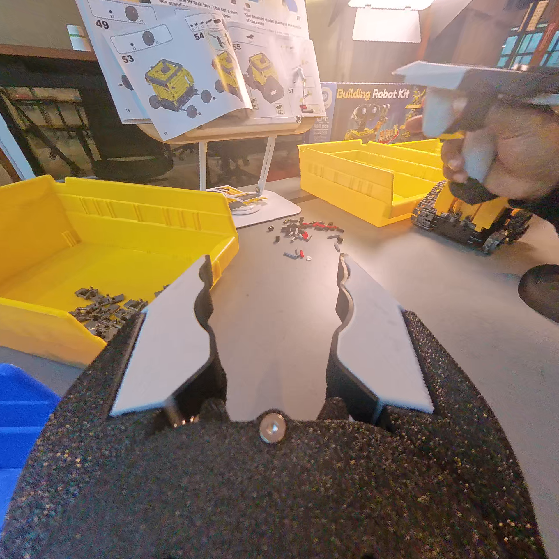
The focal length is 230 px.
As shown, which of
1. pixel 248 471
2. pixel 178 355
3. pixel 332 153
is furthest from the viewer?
pixel 332 153

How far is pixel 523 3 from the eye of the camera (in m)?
3.05

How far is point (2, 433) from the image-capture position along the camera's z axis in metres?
0.13

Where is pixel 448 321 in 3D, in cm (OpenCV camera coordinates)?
(19.2, 4.8, 26.6)

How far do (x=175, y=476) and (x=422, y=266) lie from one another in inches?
15.36

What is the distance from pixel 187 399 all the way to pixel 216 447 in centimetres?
2.0

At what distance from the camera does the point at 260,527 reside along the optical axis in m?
0.04

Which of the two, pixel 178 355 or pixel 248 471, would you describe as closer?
pixel 248 471

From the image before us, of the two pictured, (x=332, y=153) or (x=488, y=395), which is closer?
(x=488, y=395)

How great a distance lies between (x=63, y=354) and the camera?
0.632ft

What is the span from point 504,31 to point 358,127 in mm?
588

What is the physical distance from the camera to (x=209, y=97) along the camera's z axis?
318mm

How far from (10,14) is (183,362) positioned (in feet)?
8.82

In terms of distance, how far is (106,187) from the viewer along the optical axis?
0.32 meters

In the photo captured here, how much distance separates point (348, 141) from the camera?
0.63 meters

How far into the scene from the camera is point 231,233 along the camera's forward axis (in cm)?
31.3

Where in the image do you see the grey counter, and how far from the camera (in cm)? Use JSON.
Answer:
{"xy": [423, 302], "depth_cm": 29.1}

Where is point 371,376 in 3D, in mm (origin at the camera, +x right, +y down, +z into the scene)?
(27, 28, 67)
